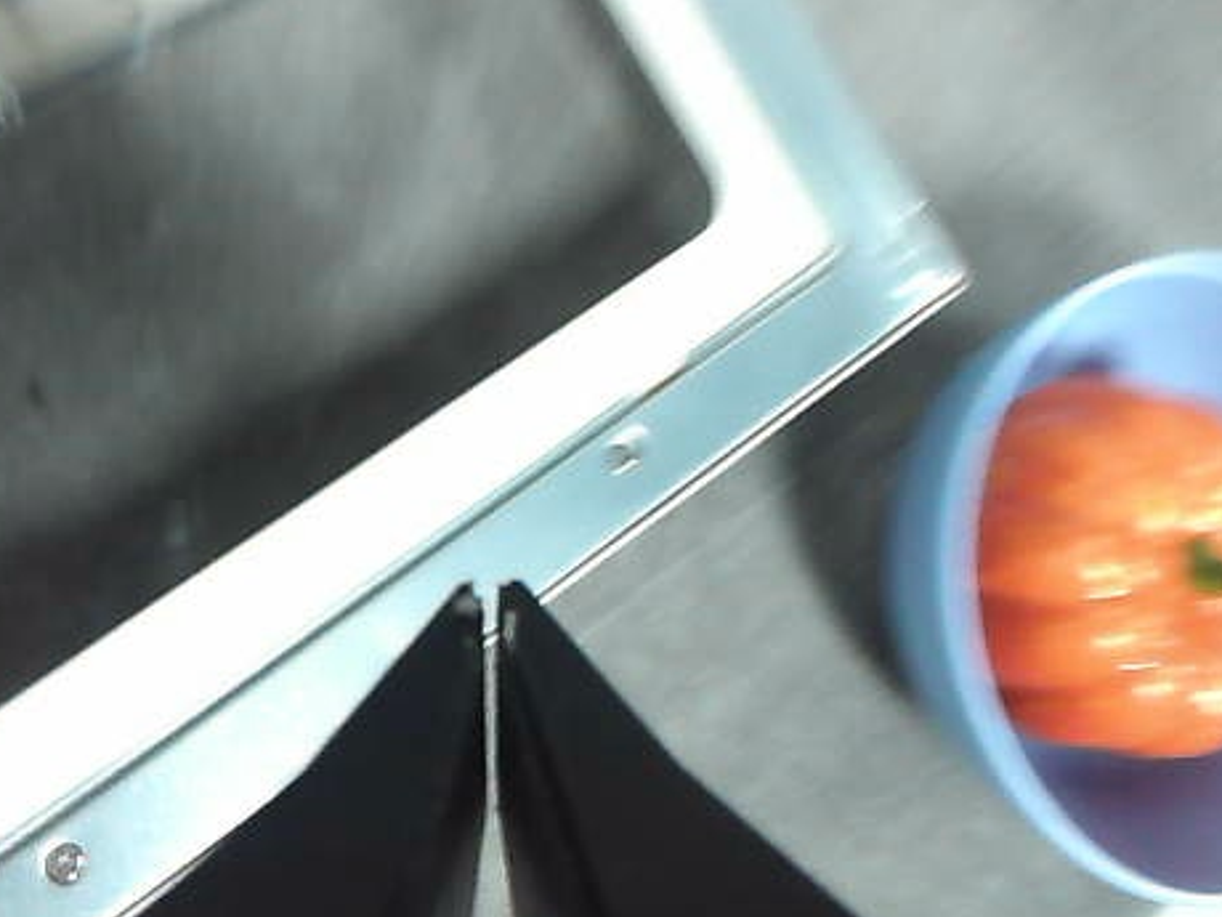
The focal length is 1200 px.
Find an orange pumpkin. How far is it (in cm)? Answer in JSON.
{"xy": [1148, 594], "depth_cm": 25.2}
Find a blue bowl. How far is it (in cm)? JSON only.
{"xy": [1212, 328], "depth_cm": 28.9}
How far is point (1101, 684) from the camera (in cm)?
25.3
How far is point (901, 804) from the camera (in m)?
0.29
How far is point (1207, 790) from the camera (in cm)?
28.2
